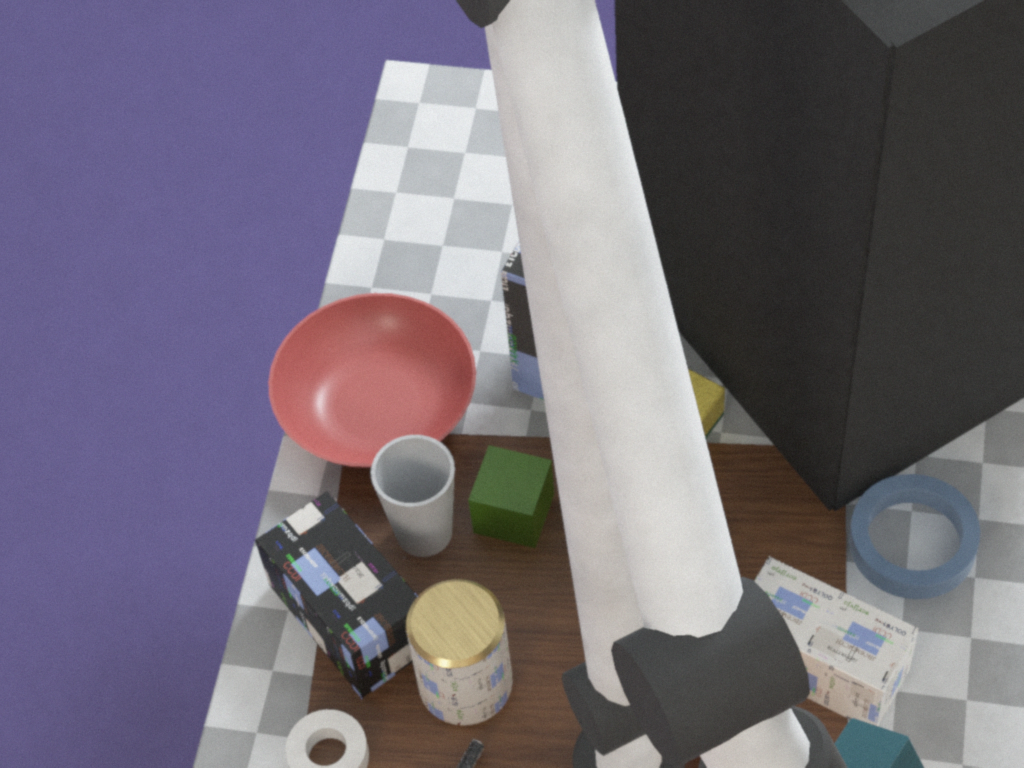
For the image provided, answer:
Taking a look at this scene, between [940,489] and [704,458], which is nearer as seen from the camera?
[704,458]

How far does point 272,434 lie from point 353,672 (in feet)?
3.479

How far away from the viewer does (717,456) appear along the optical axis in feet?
5.946

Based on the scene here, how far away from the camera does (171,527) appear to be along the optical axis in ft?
8.663

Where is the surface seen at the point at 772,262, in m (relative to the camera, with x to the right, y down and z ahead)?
(0.196, -0.091, 1.628)

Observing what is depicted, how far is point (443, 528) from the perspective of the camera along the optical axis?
1.746 meters

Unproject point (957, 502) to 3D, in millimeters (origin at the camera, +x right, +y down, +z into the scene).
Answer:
(360, 96, 1749)

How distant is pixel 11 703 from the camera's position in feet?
8.273

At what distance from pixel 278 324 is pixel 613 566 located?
1.485 m

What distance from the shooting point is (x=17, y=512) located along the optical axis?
266.5 cm

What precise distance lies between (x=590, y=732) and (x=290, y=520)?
0.324m

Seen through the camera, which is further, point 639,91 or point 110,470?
point 110,470

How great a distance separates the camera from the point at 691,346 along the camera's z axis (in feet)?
6.148

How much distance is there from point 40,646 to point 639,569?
169.2 cm

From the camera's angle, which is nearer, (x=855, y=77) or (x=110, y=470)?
(x=855, y=77)

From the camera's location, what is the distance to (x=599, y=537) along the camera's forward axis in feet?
4.420

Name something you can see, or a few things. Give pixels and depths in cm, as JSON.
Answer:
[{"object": "box", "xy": [842, 643], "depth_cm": 163.0}]

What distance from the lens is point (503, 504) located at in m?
1.736
